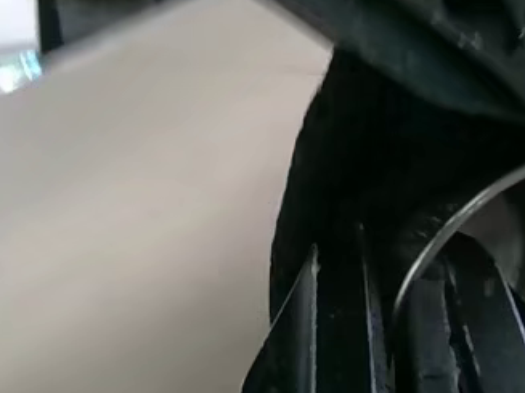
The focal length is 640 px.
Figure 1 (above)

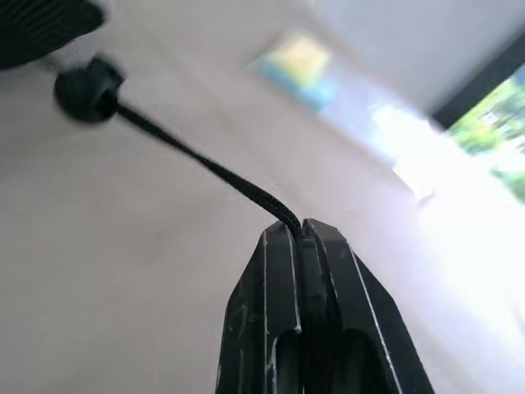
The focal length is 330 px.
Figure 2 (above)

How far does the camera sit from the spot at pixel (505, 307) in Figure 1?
2.6 in

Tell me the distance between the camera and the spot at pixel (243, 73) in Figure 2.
11.4 in

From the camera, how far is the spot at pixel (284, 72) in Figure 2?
12.8 in

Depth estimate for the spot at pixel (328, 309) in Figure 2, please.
2.5 in

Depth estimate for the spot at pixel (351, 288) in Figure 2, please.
2.5 in

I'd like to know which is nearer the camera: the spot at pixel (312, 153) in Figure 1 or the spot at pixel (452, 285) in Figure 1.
The spot at pixel (452, 285) in Figure 1

